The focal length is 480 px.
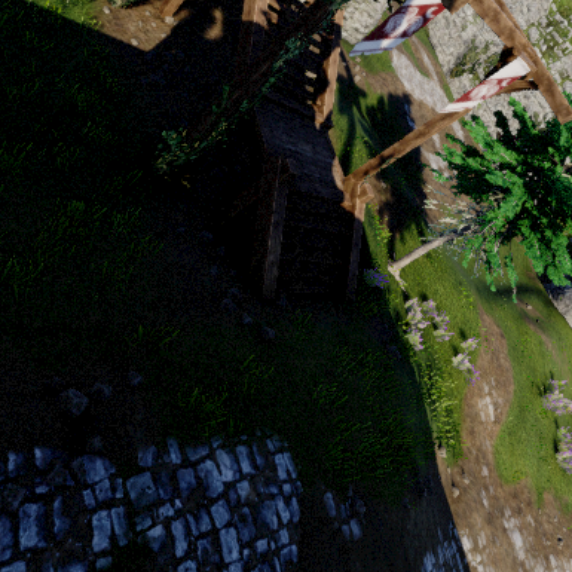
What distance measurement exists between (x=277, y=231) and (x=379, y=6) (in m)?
18.0

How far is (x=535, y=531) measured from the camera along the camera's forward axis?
696 inches

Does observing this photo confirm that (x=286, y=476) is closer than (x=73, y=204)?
Yes

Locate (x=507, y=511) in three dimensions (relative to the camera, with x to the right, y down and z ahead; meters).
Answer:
(7.15, 7.08, 16.61)

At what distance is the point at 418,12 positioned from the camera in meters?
7.69

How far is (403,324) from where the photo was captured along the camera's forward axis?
592 inches

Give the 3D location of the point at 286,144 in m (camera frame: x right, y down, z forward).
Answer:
(0.00, -3.59, 11.52)

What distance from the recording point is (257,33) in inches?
435

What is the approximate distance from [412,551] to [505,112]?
31.4 meters

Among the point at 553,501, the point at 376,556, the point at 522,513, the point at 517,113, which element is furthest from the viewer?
the point at 553,501

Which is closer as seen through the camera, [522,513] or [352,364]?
[352,364]

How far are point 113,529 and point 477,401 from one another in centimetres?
1474

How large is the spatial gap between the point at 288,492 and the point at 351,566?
163 centimetres

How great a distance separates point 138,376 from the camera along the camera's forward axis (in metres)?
6.81

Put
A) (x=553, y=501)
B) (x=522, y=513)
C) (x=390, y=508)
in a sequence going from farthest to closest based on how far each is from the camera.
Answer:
(x=553, y=501), (x=522, y=513), (x=390, y=508)

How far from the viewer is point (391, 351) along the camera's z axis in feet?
41.3

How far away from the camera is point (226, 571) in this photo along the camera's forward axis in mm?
5968

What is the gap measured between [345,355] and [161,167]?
228 inches

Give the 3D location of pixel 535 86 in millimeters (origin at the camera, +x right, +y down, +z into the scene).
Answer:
(5923, -4739, 10576)

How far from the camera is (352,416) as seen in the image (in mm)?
9423

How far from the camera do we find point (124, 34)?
12.5 m

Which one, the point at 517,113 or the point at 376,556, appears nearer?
the point at 376,556

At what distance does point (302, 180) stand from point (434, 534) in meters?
8.55
